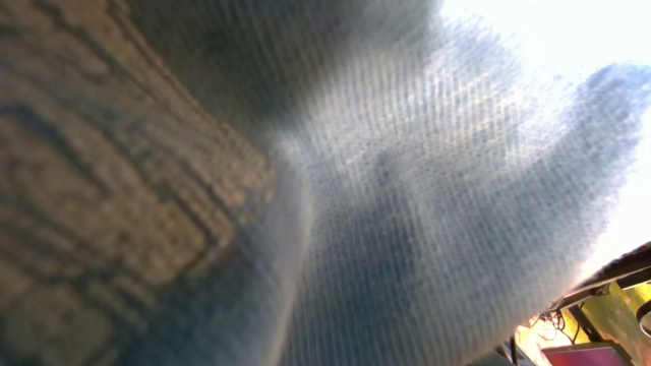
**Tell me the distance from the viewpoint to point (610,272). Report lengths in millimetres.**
Looks like 291 millimetres.

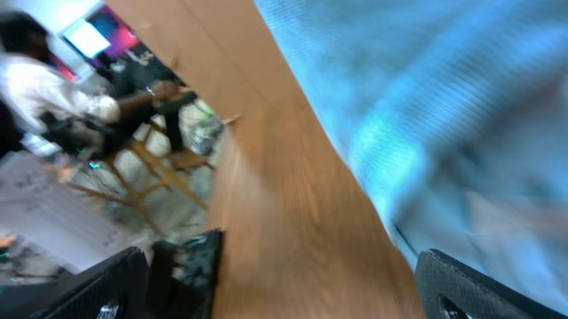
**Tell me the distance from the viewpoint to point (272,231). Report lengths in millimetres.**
Looks like 519 millimetres.

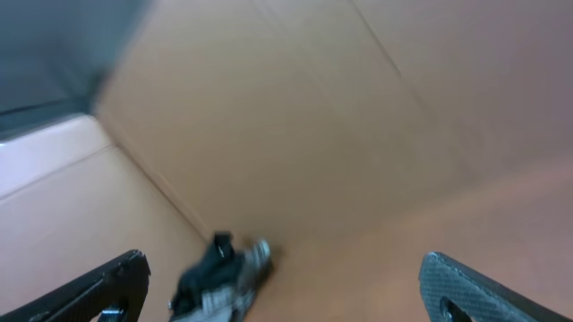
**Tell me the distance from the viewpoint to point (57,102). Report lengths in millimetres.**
Looks like 1062 millimetres.

